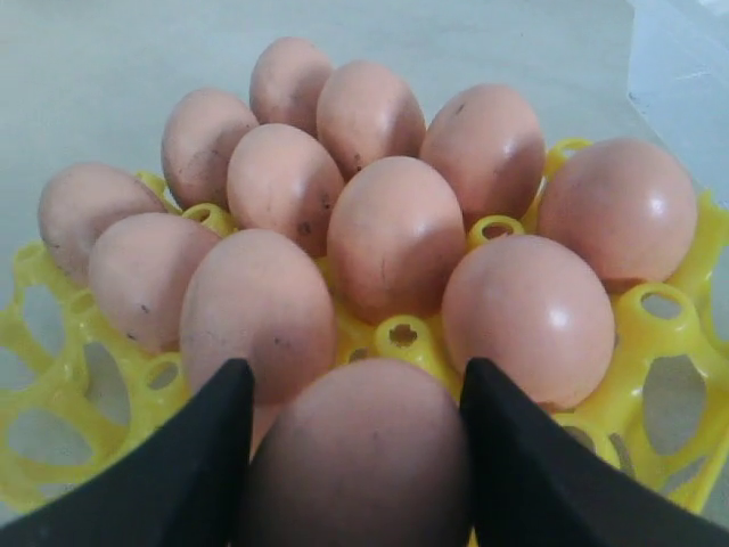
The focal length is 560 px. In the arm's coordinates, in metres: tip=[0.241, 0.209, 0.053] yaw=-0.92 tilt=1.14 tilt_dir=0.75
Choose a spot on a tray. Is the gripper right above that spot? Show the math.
Tray: pixel (383, 331)
Where the gripper would land: (360, 398)
Offset right in the image ≈ 0.003 m
Offset up in the image ≈ 0.030 m
Image right, in the arm's axes = (cos(yaw), sin(yaw)) = (cos(-0.92), sin(-0.92)) = (0.606, -0.796)
Image up, in the arm's axes = (-sin(yaw), cos(yaw)) = (0.796, 0.606)
Move = offset right · image right + offset up · image up = 0.003 · (0.606, -0.796) + 0.030 · (0.796, 0.606) = (0.026, 0.016) m
New position = tip + move = (0.241, 0.209) + (0.026, 0.016) = (0.267, 0.225) m
Distance to move = √(0.026² + 0.016²) = 0.031 m
Lined up (within 0.02 m)? 0.031 ≥ 0.02, so no
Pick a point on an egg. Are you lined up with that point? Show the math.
Egg: pixel (359, 473)
Where the gripper would land: (360, 398)
Offset right in the image ≈ 0.004 m
Offset up in the image ≈ -0.024 m
Image right, in the arm's axes = (cos(yaw), sin(yaw)) = (cos(-0.92), sin(-0.92)) = (0.606, -0.796)
Image up, in the arm's axes = (-sin(yaw), cos(yaw)) = (0.796, 0.606)
Move = offset right · image right + offset up · image up = 0.004 · (0.606, -0.796) + (-0.024) · (0.796, 0.606) = (-0.017, -0.018) m
New position = tip + move = (0.241, 0.209) + (-0.017, -0.018) = (0.224, 0.191) m
Distance to move = √((-0.017)² + (-0.018)²) = 0.025 m
Lined up (within 0.02 m)? 0.025 ≥ 0.02, so no
